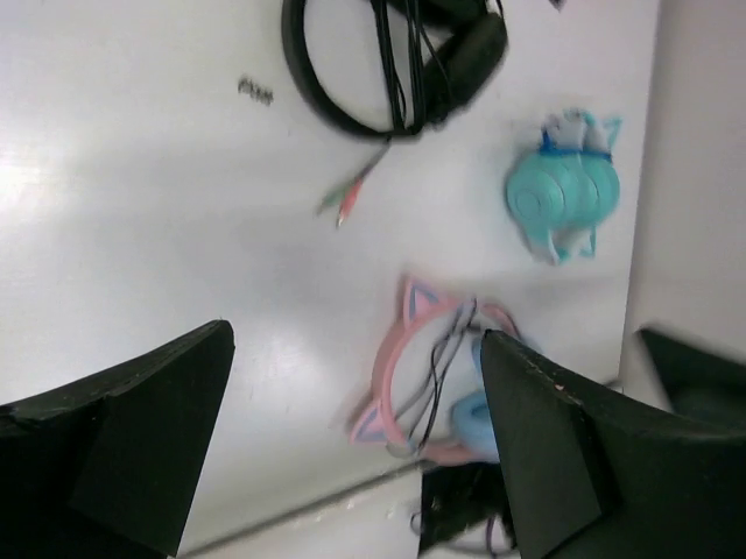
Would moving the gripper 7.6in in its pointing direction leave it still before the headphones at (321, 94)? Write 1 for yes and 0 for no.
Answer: 1
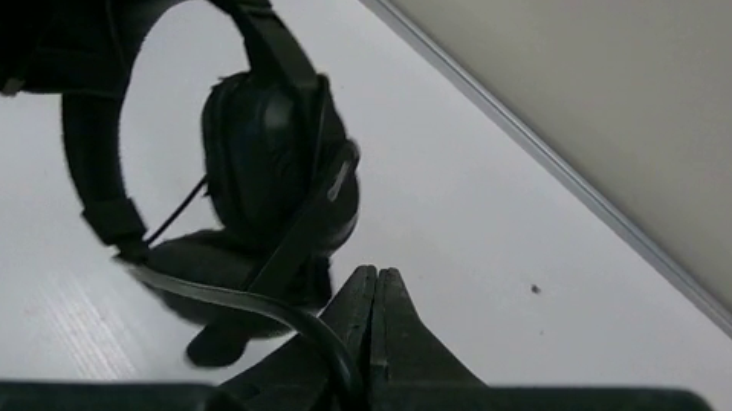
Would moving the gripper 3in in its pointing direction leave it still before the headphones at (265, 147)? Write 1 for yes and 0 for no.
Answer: 1
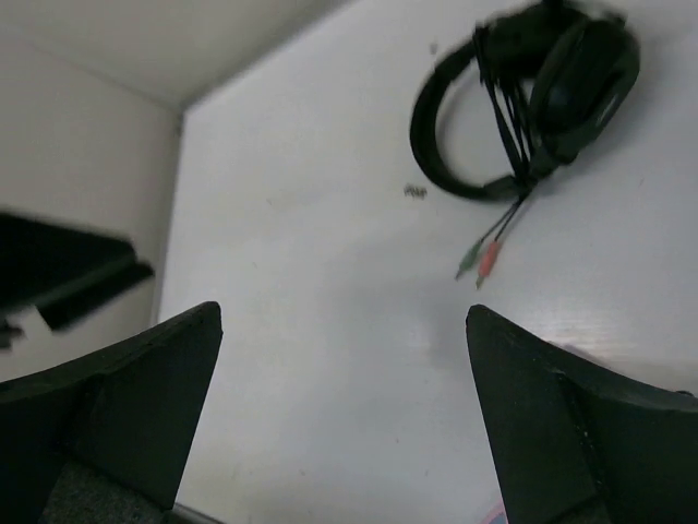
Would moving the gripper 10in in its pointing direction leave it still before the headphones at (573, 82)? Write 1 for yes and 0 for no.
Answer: 0
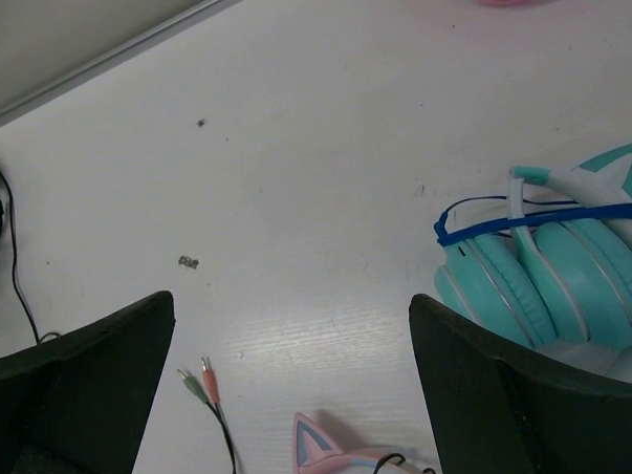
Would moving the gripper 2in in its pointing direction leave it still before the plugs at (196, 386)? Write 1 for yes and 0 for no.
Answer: 1
